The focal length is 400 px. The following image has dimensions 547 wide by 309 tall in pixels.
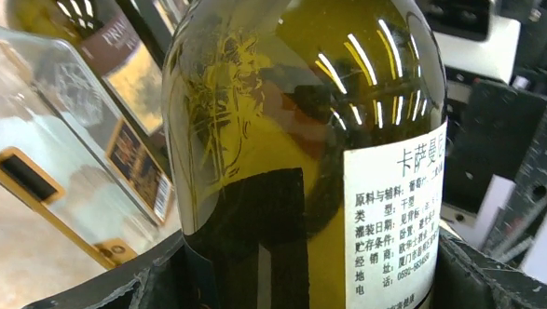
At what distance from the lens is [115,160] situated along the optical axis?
261 millimetres

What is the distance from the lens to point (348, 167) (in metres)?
0.078

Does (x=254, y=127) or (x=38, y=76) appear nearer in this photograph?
(x=254, y=127)

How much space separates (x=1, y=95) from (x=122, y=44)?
10.9cm

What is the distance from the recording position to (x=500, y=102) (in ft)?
0.682

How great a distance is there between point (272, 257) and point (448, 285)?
5.3 centimetres

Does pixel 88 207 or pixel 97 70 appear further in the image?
pixel 97 70

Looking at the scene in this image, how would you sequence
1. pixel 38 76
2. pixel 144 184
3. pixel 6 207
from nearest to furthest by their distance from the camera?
1. pixel 38 76
2. pixel 144 184
3. pixel 6 207

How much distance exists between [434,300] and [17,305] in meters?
0.300

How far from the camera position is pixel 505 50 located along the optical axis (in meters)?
0.209

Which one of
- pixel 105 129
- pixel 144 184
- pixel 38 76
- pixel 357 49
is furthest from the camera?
pixel 144 184

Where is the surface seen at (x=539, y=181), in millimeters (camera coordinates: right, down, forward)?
(133, 13, 187)

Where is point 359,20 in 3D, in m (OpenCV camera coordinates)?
(0.017, -0.026, 0.078)

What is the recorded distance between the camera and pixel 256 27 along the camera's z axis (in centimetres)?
8.0

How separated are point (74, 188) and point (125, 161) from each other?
0.034 metres

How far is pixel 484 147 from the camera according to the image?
22.0 cm

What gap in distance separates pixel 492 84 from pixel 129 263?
0.198m

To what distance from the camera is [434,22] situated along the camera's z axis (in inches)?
8.67

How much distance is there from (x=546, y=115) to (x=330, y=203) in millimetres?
164

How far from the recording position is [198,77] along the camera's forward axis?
3.34 inches

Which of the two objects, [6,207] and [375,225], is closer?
[375,225]

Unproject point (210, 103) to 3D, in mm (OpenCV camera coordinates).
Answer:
(-13, -10, 84)

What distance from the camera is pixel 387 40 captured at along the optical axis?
0.257 ft
